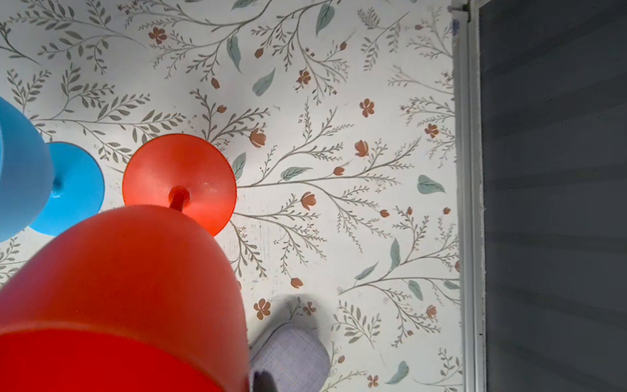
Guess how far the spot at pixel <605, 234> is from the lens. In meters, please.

0.339 m

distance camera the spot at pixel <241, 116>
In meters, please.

0.316 m

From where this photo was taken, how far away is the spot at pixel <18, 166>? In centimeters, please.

12.7 cm

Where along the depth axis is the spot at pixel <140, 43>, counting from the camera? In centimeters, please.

28.7 cm

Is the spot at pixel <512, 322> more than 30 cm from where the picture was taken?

yes

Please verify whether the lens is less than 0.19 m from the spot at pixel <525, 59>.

no

